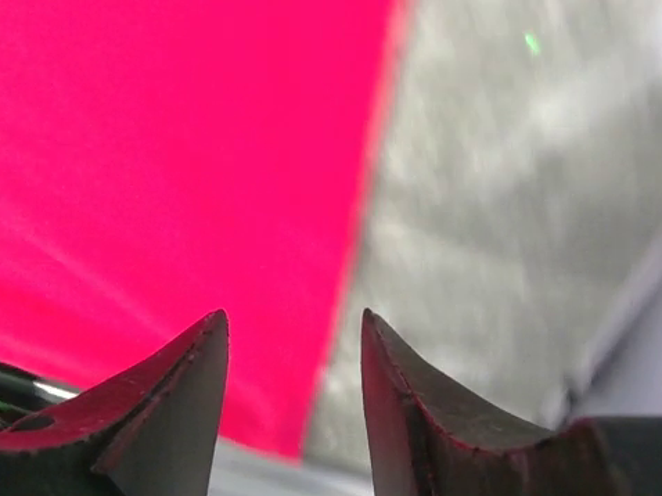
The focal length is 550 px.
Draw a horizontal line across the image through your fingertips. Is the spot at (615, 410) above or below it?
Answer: below
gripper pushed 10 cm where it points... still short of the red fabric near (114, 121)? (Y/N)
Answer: N
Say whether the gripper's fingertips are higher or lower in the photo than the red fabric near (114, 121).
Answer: lower
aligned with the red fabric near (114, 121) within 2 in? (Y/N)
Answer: N
